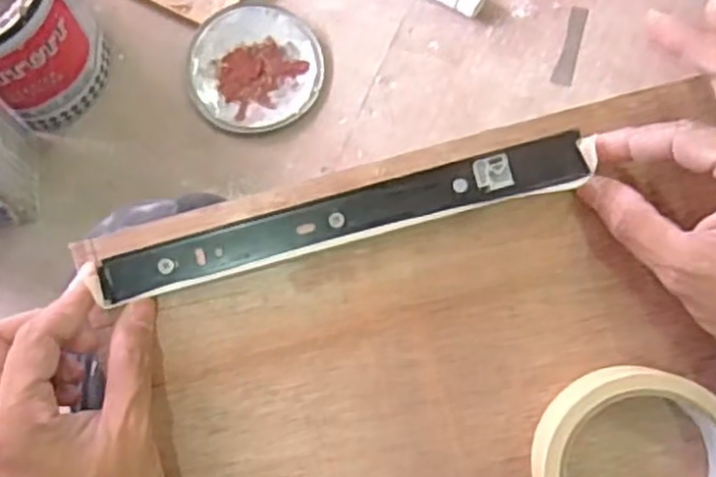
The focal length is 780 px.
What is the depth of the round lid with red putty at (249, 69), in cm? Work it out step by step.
Edge pixels: (187, 68), (327, 68)
True span: about 15.8 cm
Span in pixels = 327 - 187 = 140 px
Distance = focal length * true span / span in pixels = 780 * 15.8 / 140 = 88.0 cm
